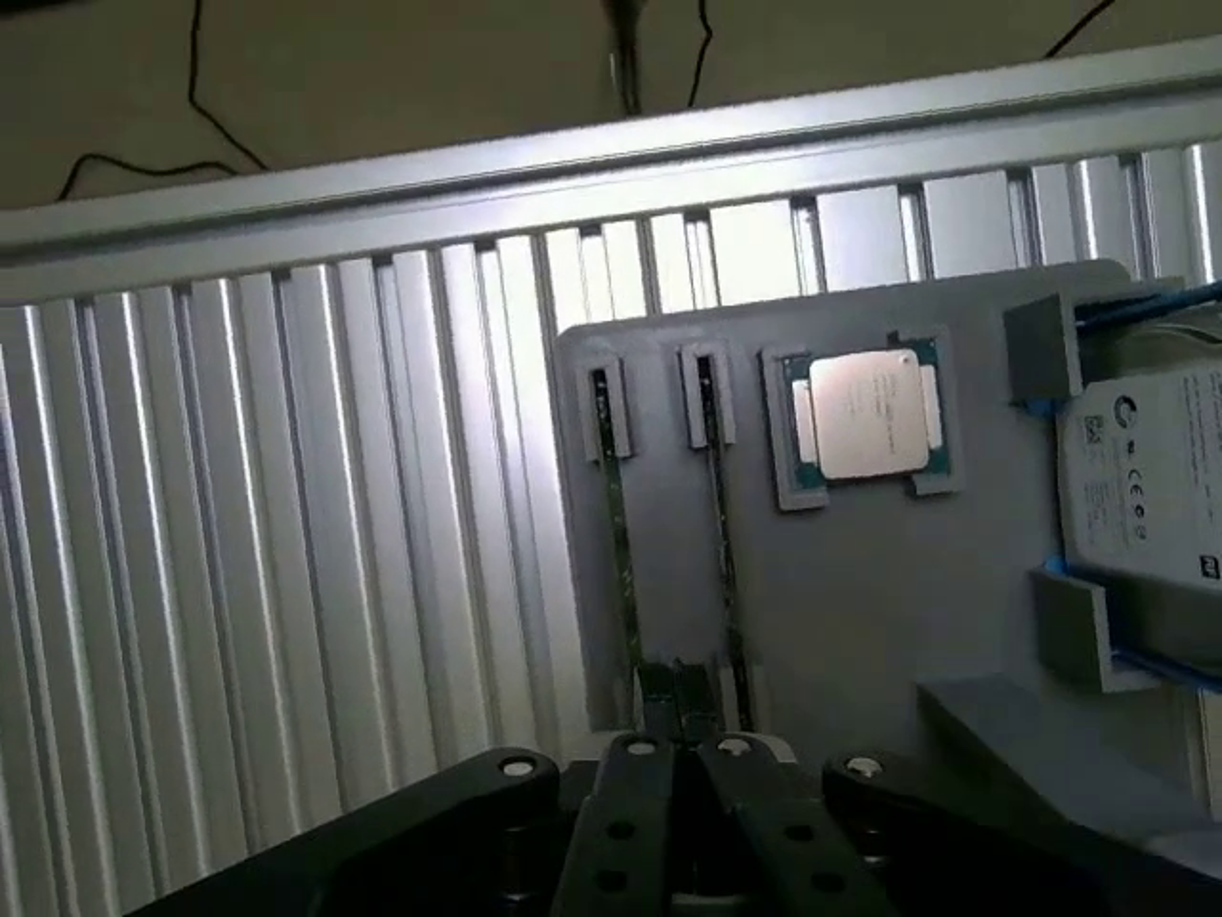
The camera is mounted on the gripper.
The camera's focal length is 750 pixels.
From this photo, how wide is the processor chip at x=871, y=405? Tell me briefly.

About 4.1 cm, judging by the image.

At what distance from the camera does the processor chip at x=871, y=405 appear? Answer in a sentence.

The depth is 25.6 cm.

